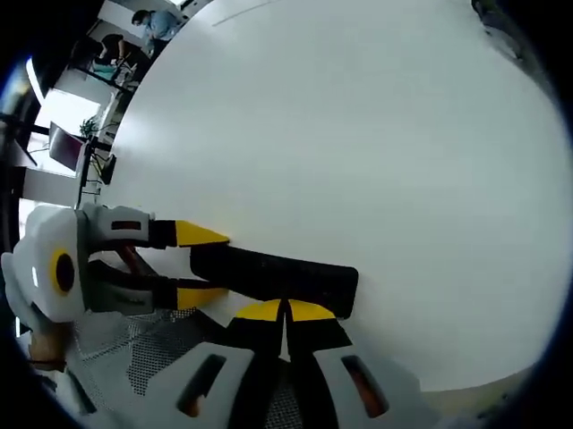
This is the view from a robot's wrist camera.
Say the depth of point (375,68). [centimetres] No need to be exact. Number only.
12
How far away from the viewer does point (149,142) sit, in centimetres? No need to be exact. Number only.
27
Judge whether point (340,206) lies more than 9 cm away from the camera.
Yep.
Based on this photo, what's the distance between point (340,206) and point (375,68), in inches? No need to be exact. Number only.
6
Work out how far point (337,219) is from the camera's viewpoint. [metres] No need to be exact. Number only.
0.13
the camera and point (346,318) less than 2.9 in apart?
Nope.
